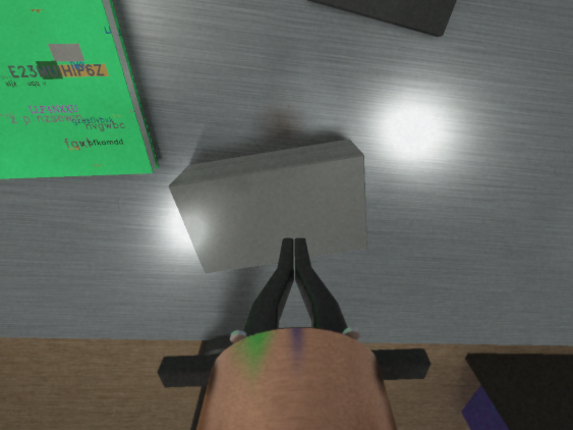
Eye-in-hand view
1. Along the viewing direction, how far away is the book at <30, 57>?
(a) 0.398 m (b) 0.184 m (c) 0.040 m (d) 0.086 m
(b)
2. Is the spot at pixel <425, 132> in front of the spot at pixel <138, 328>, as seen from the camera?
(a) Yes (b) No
(a)
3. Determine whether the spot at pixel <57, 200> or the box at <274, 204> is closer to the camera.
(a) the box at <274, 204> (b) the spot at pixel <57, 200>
(a)
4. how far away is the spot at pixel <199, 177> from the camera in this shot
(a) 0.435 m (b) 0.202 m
(b)
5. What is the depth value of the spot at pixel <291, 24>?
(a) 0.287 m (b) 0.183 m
(b)
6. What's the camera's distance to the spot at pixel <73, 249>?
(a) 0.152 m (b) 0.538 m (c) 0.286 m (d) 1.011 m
(c)
